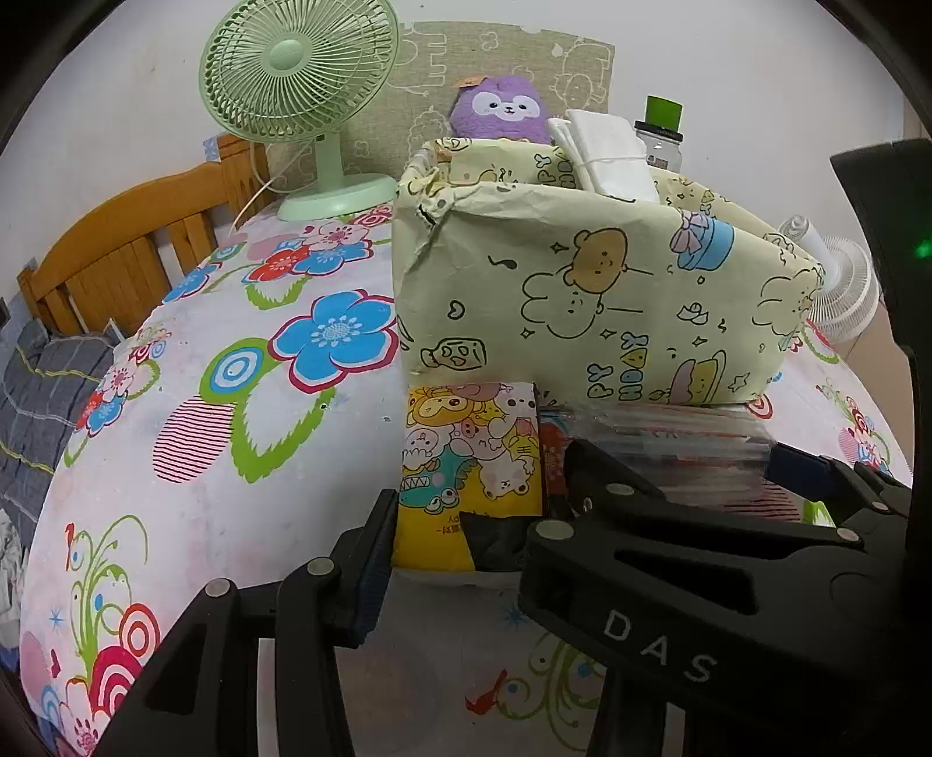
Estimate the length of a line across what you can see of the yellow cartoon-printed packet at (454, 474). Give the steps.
Physical size ≈ 4.5 cm
Edge pixels: (402, 470), (541, 482)
Apparent size = sqrt((541 - 402)^2 + (482 - 470)^2) = 140 px
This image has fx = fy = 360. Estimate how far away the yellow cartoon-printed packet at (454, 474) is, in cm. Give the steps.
Depth = focal length * physical size / apparent size = 360 * 4.5 / 140 = 11.6 cm
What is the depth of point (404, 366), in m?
0.136
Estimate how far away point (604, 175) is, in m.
0.152
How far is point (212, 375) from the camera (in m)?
0.176
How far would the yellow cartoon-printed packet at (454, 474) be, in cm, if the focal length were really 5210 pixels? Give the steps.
Depth = focal length * physical size / apparent size = 5210 * 4.5 / 140 = 167.5 cm
